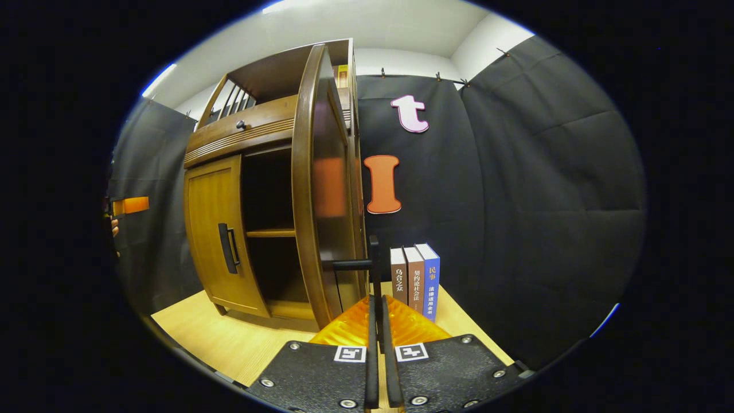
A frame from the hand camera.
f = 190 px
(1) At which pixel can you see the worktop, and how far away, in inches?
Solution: 456,312, 19.1 inches
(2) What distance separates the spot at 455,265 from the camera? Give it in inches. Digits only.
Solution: 34.2
